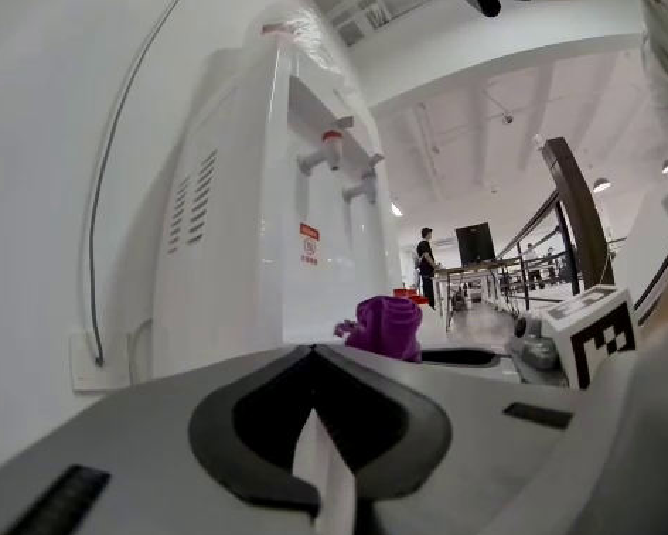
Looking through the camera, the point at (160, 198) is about 11.3 in away.
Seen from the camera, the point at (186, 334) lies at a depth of 7.4 in.
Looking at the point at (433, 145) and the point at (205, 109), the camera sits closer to the point at (205, 109).
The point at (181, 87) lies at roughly 11.6 in from the camera.
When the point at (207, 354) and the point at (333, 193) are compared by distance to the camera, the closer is the point at (207, 354).
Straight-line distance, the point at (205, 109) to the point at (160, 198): 7.2 in.
